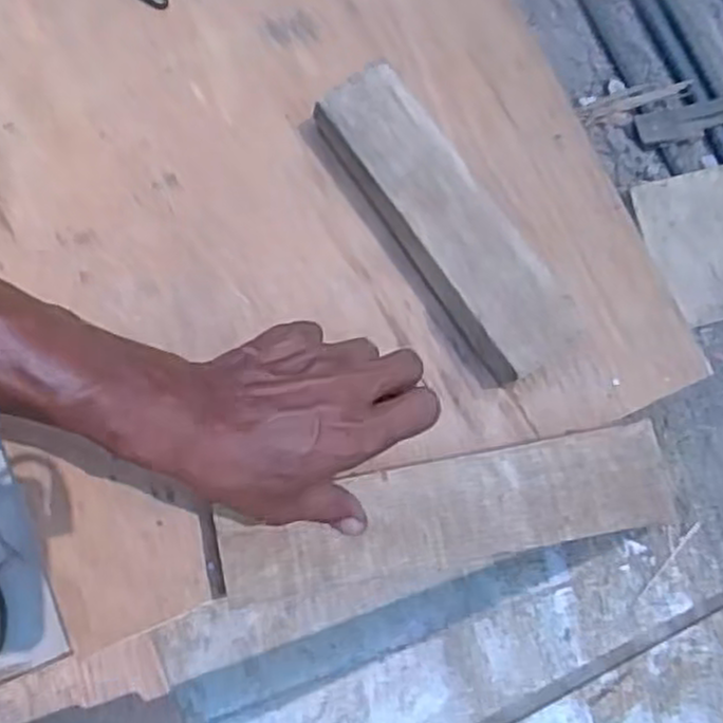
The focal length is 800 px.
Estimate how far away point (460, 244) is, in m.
0.46
